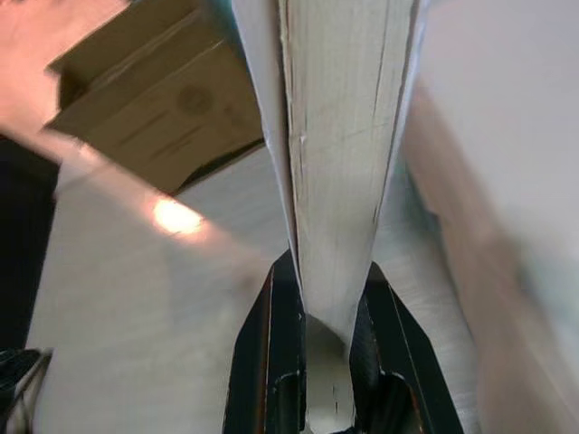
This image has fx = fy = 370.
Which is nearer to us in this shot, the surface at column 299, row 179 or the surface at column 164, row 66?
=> The surface at column 299, row 179 is closer.
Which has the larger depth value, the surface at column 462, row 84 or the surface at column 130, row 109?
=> The surface at column 130, row 109, it's more distant.
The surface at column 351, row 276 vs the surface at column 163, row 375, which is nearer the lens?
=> The surface at column 351, row 276 is the nearer one.
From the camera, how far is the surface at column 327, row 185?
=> The camera is 2.3 inches from the surface at column 327, row 185.
